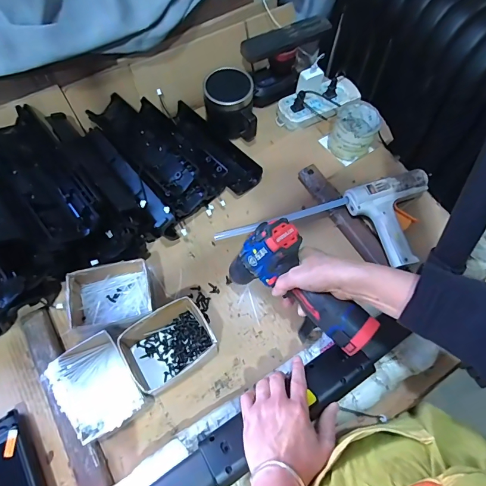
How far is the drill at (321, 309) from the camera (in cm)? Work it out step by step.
Endpoints: (244, 241), (379, 327)
Physical size ≈ 22.0 cm
Apparent size = √((379 - 244)² + (327 - 241)²) = 160 px
Focal length ≈ 350 px
Distance = focal length × physical size / apparent size = 350 × 22.0 / 160 = 48.1 cm
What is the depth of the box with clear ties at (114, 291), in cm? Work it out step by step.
Endpoints: (66, 305), (150, 288)
Physical size ≈ 13.2 cm
Apparent size = √((150 - 66)² + (305 - 288)²) = 86 px
Distance = focal length × physical size / apparent size = 350 × 13.2 / 86 = 53.7 cm
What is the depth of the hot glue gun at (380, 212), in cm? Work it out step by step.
Endpoints: (396, 175), (396, 268)
Physical size ≈ 16.8 cm
Apparent size = 268 - 175 = 93 px
Distance = focal length × physical size / apparent size = 350 × 16.8 / 93 = 63.2 cm
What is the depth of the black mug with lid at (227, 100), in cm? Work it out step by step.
Endpoints: (230, 67), (230, 139)
Physical size ≈ 14.5 cm
Apparent size = 139 - 67 = 72 px
Distance = focal length × physical size / apparent size = 350 × 14.5 / 72 = 70.5 cm
